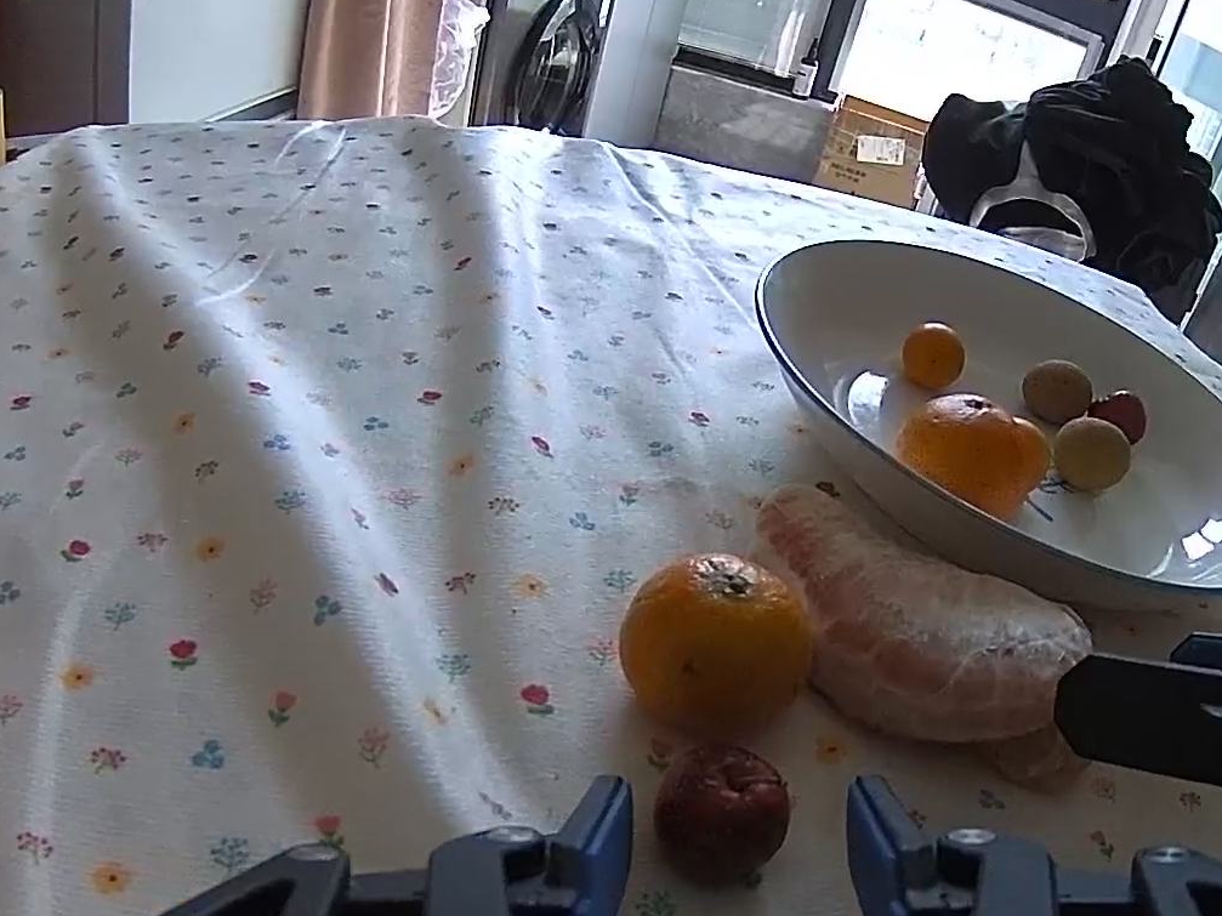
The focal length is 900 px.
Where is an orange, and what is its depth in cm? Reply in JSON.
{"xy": [716, 641], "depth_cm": 17.6}
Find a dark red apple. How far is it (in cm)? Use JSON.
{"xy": [723, 804], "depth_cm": 16.1}
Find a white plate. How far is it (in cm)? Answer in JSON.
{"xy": [1201, 521], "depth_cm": 30.3}
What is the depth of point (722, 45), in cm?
251.2
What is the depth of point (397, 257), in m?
0.321
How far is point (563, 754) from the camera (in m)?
0.181
